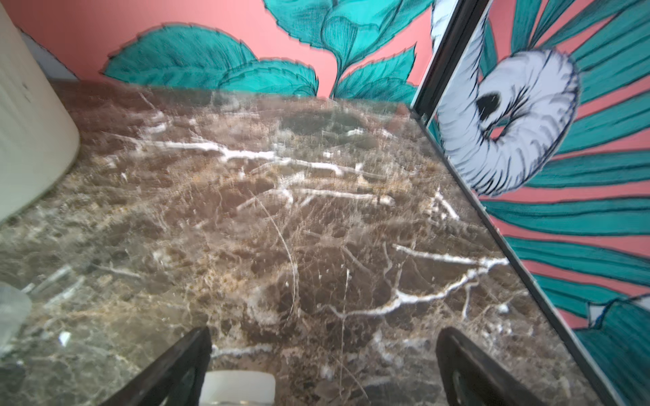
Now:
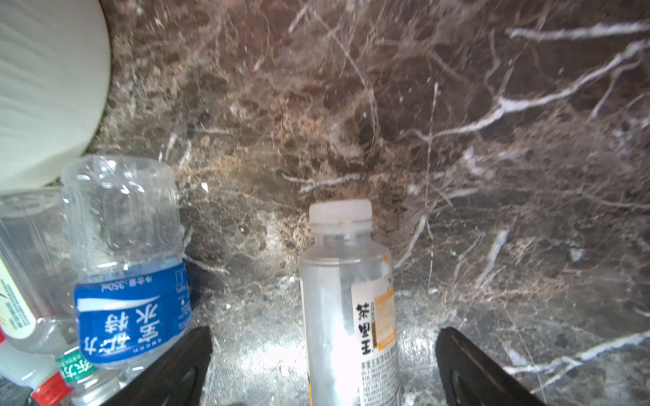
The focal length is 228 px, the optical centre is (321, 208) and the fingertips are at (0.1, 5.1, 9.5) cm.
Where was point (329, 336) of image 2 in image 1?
out of view
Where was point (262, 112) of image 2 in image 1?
[187, 263]
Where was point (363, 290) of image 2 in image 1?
out of view
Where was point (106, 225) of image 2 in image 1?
out of view
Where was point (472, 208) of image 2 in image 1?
[387, 403]
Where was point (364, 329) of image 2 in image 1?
out of view
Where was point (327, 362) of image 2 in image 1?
out of view
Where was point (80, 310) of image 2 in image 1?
out of view
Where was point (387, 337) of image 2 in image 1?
out of view
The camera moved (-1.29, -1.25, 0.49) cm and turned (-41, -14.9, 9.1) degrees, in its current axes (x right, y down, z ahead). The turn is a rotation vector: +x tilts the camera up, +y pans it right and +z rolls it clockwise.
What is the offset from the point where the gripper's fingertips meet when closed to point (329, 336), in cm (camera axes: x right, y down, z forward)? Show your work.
Match in image 1: out of view, so can't triangulate
Estimated depth ≈ 12.7 cm
Right of the camera ≈ 0.4 cm
Down from the camera ≈ 6.6 cm
From the fingertips = (right, down, depth) − fingertips = (0.4, 6.6, 12.7) − (0.1, 5.1, 9.5) = (0.3, 1.5, 3.2) cm
Between the fingers? no
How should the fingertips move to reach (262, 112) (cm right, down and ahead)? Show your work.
Match in image 1: (187, 263)
Lens distortion: small, but non-square pixels can throw off triangulation
Estimated depth ≈ 18.5 cm
Right of the camera ≈ -4.8 cm
Down from the camera ≈ -7.3 cm
From the fingertips = (right, down, depth) − fingertips = (-4.8, -7.3, 18.5) − (0.1, 5.1, 9.5) = (-4.9, -12.4, 9.0) cm
Between the fingers? no
